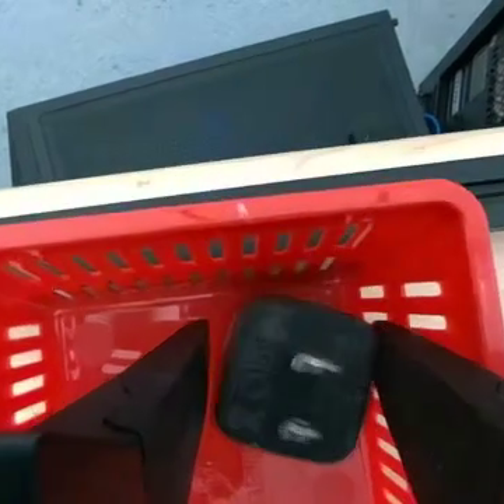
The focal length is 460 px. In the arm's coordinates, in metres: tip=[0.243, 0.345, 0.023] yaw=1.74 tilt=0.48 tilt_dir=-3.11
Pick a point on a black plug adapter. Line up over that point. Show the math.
Black plug adapter: at (294, 377)
Going straight down, the gripper lands at: (289, 336)
Error right in the picture ~ -0.001 m
Error up in the picture ~ -0.008 m
Picture right, in the arm's axes = (cos(yaw), sin(yaw)) = (cos(1.74), sin(1.74)) = (-0.168, 0.986)
Picture up, in the arm's axes = (-sin(yaw), cos(yaw)) = (-0.986, -0.168)
Move = error right * picture right + error up * picture up = -0.001 * (-0.168, 0.986) + (-0.008) * (-0.986, -0.168) = (0.008, 0.000) m
Target = tip + move = (0.243, 0.345) + (0.008, 0.000) = (0.251, 0.345) m
Distance to move = sqrt(0.008**2 + 0.000**2) = 0.008 m
Lined up already (within 0.02 m)? 0.008 < 0.02, so yes
